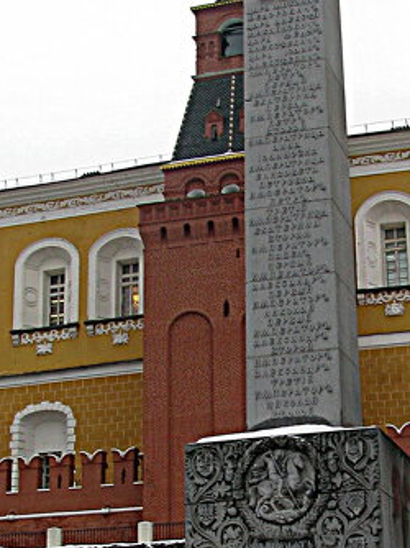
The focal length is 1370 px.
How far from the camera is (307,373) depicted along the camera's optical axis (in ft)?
39.3

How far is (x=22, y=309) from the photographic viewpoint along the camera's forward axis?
38546 mm

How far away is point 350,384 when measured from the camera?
479 inches

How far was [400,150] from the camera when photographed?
118 ft

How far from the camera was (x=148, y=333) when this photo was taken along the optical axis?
33005 mm

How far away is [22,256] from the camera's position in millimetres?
39088

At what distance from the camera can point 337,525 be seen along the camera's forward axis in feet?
36.3

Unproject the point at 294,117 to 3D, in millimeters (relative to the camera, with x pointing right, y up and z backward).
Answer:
(830, 1445, -12731)

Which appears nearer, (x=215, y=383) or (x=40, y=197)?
(x=215, y=383)

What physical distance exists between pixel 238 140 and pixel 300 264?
2361 centimetres

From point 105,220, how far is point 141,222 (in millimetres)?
5300

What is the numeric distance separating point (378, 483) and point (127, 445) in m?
24.7

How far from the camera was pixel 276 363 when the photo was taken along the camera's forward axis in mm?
12083

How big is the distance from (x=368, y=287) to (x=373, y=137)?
4215mm

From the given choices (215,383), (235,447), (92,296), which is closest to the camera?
(235,447)

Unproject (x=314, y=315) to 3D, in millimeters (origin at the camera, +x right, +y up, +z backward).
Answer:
(967, -370, -12090)

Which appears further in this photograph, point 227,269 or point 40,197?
point 40,197

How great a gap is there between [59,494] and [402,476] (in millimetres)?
18499

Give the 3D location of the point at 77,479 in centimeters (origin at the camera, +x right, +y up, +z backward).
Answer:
(-275, -445, -2955)

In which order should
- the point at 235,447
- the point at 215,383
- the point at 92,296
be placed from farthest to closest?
the point at 92,296
the point at 215,383
the point at 235,447

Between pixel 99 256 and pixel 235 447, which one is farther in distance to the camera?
pixel 99 256

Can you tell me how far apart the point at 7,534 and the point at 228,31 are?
56.0 feet

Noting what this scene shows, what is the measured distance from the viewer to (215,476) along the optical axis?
1159 cm
